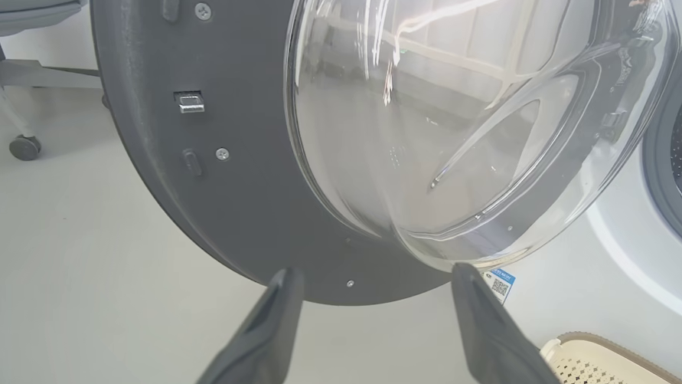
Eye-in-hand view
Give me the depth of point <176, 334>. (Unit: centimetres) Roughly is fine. 61 cm
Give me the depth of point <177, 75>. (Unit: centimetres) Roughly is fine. 19 cm
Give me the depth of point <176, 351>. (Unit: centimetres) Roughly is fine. 58 cm
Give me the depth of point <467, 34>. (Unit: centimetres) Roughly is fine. 21 cm
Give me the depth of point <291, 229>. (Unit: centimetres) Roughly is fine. 26 cm
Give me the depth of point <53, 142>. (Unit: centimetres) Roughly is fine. 115 cm
